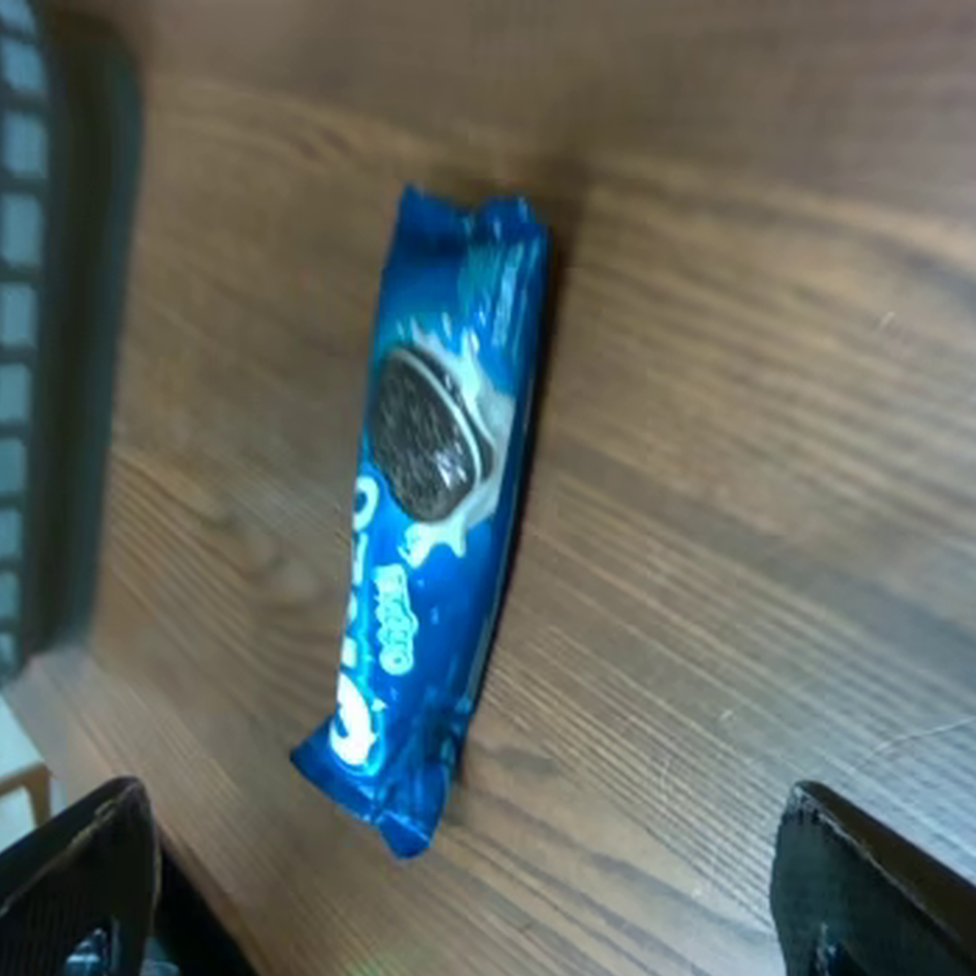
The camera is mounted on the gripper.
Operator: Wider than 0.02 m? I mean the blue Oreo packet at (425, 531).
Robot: yes
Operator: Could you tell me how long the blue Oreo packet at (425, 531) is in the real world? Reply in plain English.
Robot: About 0.189 m, I think.
